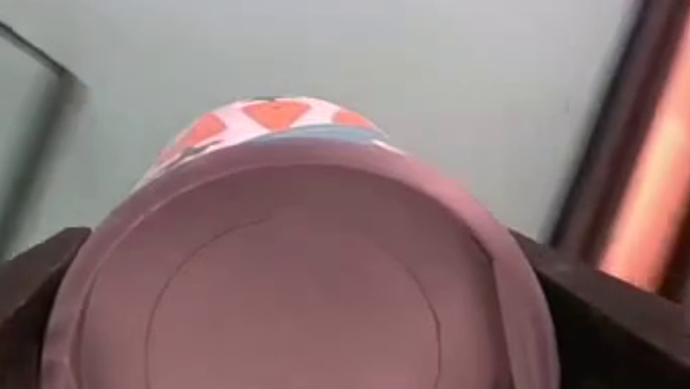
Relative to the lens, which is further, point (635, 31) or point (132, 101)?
point (635, 31)

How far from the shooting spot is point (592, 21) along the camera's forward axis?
30.3cm

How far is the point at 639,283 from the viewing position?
305 millimetres

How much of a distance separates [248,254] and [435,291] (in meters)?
0.03

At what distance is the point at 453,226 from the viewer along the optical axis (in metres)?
0.09

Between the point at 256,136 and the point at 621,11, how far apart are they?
0.27 m

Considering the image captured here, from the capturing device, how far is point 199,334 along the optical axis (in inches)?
3.53

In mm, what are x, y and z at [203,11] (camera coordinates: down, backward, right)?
(-78, -274, -60)

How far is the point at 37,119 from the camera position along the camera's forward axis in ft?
0.86

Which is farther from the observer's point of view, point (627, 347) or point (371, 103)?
point (371, 103)

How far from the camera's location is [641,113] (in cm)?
29.9

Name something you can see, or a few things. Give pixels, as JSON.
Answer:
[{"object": "orange carrot label", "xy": [277, 113]}]

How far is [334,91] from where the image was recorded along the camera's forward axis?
284mm

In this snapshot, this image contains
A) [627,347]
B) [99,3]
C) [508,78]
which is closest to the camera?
[627,347]

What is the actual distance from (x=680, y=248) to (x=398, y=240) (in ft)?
0.83

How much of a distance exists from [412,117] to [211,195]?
0.21m

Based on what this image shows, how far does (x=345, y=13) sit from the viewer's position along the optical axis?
285 millimetres

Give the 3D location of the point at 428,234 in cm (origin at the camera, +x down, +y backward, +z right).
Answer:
(0.5, -9.0, 1.0)
